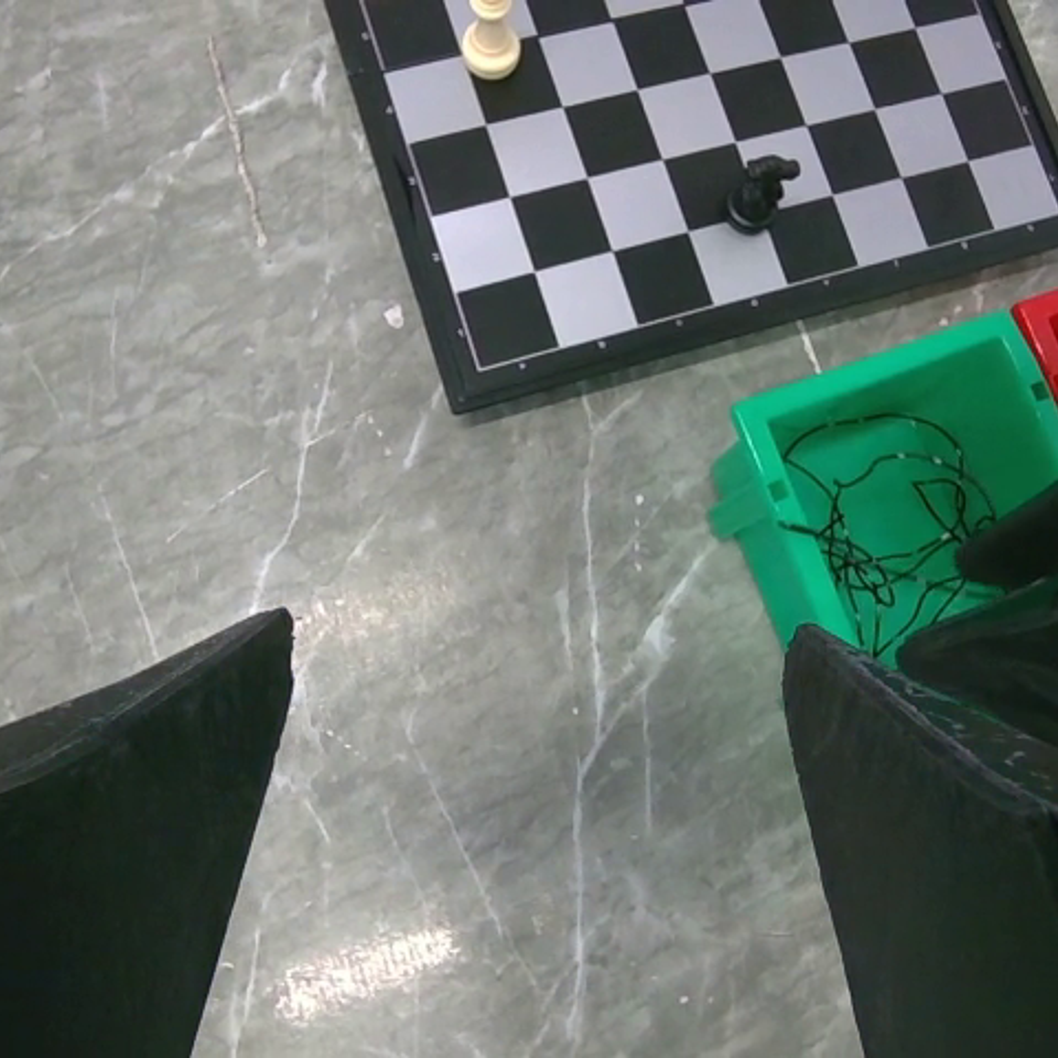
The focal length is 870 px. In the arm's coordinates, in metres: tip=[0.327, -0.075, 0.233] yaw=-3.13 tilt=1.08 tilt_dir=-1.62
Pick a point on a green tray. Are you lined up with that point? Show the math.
Green tray: pixel (973, 380)
Going straight down, the gripper lands at: (502, 675)
Offset right in the picture ~ 0.183 m
Offset up in the picture ~ 0.119 m
Picture right, in the arm's axes = (cos(yaw), sin(yaw)) = (cos(-3.13), sin(-3.13)) = (-1.000, -0.012)
Picture up, in the arm's axes = (-sin(yaw), cos(yaw)) = (0.012, -1.000)
Move = offset right * picture right + offset up * picture up = 0.183 * (-1.000, -0.012) + 0.119 * (0.012, -1.000) = (-0.182, -0.121) m
New position = tip + move = (0.327, -0.075) + (-0.182, -0.121) = (0.145, -0.196) m
Distance to move = sqrt((-0.182)**2 + (-0.121)**2) = 0.219 m
Lined up (within 0.02 m)? 0.219 >= 0.02, so no
